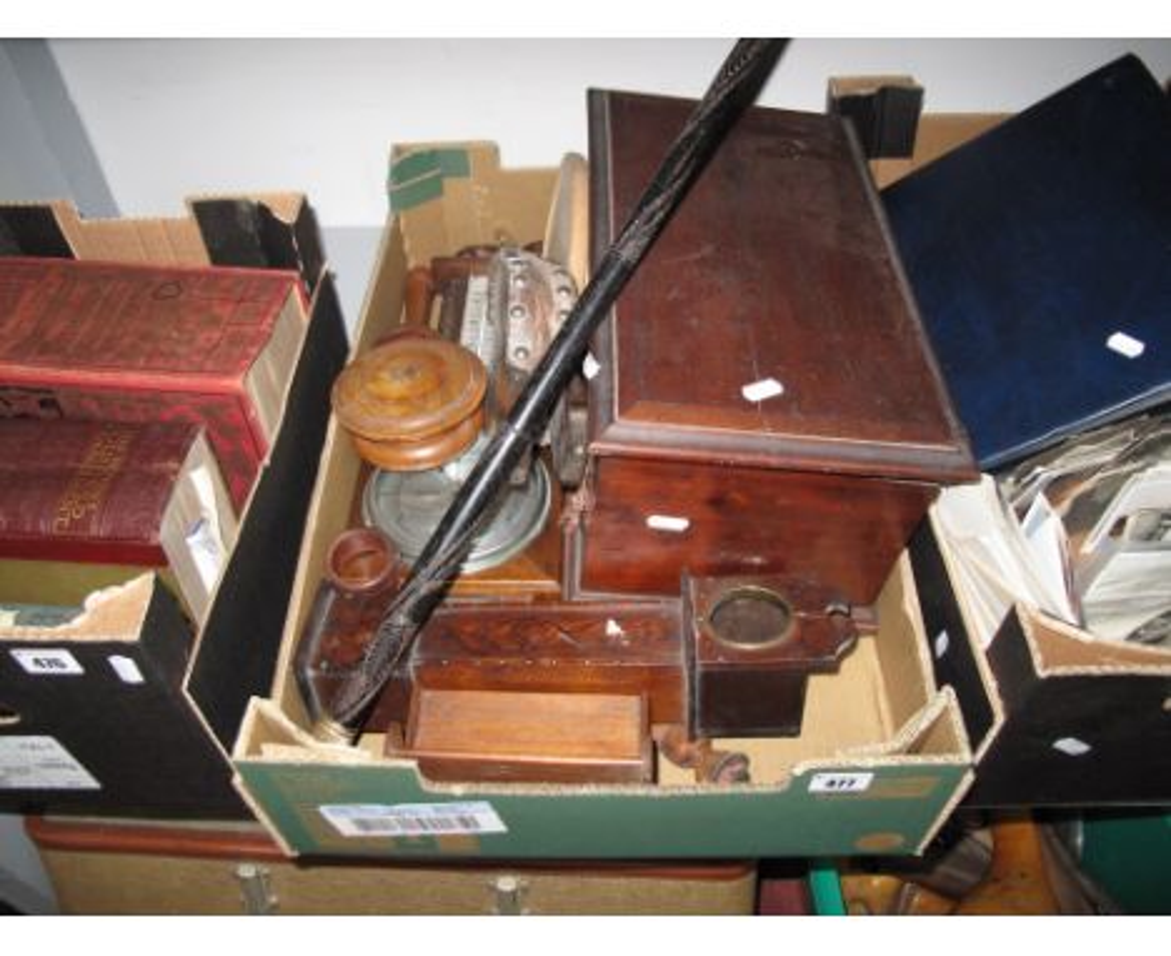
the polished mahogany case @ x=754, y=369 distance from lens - 0.710 metres
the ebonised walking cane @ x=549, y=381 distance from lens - 0.656 metres
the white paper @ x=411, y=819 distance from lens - 0.706 metres
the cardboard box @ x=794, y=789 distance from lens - 0.663 metres
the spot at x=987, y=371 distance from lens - 0.807 metres
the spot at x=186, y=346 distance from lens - 0.786 metres
